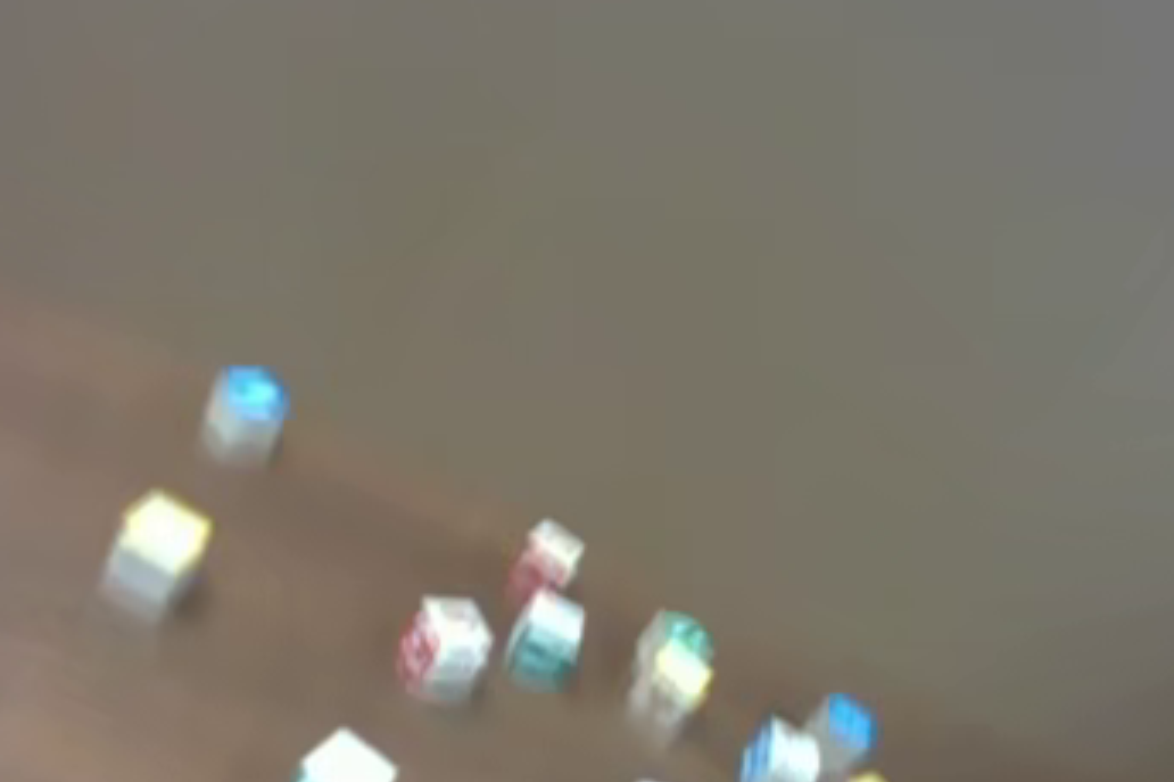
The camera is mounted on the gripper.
grip width for the yellow-faced cube at pixel (165, 531) - 36 millimetres
distance from camera to the yellow-faced cube at pixel (165, 531) - 474 millimetres
